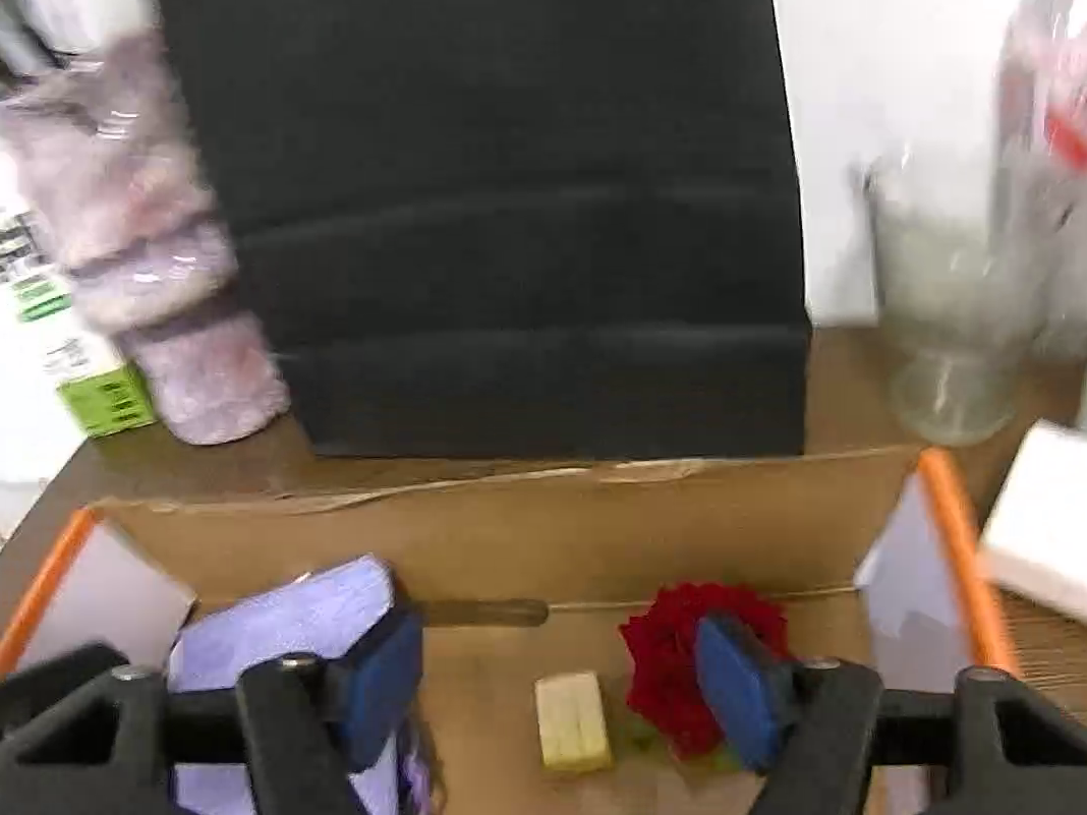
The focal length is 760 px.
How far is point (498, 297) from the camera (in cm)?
31.3
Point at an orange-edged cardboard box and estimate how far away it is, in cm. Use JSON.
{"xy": [948, 526], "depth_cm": 19.0}
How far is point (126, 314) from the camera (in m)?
0.346
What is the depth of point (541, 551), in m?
0.261
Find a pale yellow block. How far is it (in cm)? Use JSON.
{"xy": [573, 721], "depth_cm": 23.2}
